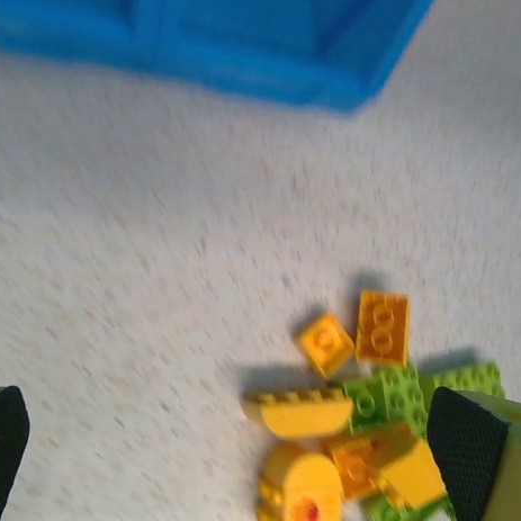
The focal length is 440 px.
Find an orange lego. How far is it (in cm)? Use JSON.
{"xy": [383, 330], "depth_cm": 29.8}
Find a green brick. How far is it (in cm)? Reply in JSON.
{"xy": [477, 377], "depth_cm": 32.1}
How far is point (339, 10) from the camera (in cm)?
31.9
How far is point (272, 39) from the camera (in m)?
0.34
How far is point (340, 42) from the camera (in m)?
0.31
